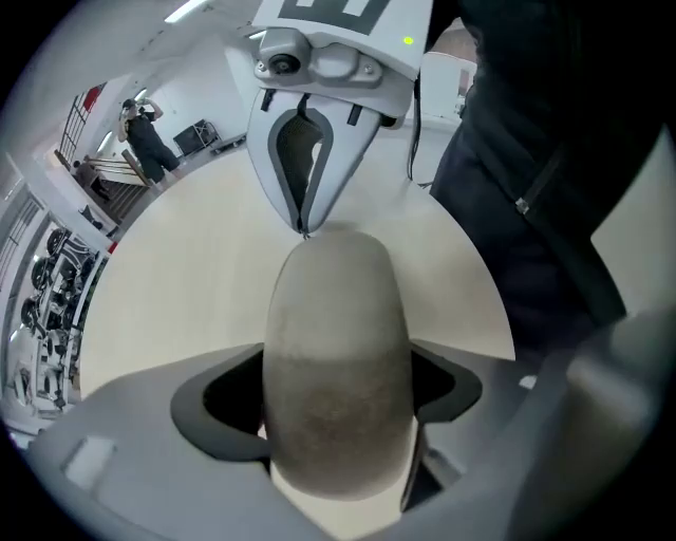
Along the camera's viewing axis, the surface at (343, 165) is 9.5 centimetres out.
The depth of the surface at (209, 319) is 13.0 centimetres.
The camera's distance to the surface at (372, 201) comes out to 18.0 centimetres.
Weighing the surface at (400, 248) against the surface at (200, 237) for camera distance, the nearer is the surface at (400, 248).
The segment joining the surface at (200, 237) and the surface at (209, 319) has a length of 13.7 centimetres.
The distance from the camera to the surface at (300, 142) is 11.8 centimetres.
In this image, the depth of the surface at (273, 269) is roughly 14.9 centimetres.
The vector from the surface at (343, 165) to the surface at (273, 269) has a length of 11.1 centimetres.
